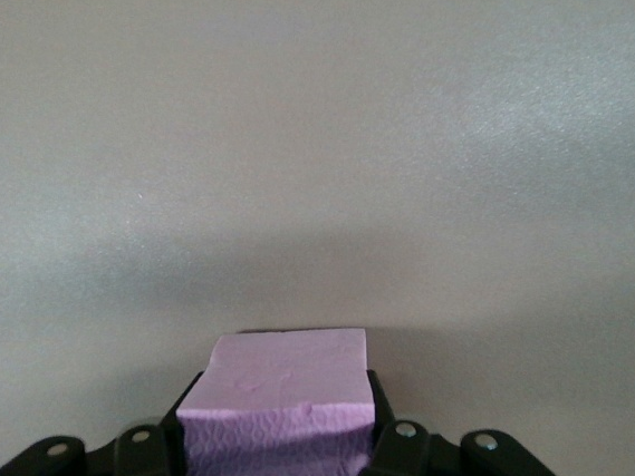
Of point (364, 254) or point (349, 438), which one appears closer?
point (349, 438)

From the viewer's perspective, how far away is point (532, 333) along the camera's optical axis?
17.1cm

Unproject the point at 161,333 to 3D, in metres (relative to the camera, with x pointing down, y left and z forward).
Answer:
(0.043, 0.070, 0.192)

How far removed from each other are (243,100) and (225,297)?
3.29 inches

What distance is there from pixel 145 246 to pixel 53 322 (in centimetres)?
6.0

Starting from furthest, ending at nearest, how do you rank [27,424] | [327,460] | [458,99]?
[27,424]
[458,99]
[327,460]

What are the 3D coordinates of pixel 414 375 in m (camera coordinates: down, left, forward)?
(0.057, -0.040, 0.179)

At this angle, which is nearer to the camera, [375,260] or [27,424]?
[375,260]

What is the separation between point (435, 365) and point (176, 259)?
11.8 cm

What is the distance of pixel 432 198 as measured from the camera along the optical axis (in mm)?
172

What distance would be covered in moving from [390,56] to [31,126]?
161mm

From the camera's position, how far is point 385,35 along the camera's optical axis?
169 mm

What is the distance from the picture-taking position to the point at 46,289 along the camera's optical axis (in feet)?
0.649

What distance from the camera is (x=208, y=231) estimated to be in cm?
18.5

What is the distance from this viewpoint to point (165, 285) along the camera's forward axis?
190 mm

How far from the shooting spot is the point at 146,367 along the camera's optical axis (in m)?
0.194

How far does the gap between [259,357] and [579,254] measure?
0.129 metres

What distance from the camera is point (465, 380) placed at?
17.6 cm

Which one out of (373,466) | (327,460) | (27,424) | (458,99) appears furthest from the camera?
(27,424)

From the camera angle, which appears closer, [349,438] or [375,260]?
[349,438]

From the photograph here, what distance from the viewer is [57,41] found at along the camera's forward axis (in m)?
0.187

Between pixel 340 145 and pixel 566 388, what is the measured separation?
0.132 meters

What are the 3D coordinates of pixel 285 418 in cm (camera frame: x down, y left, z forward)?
(5.1, 0.9, 12.3)
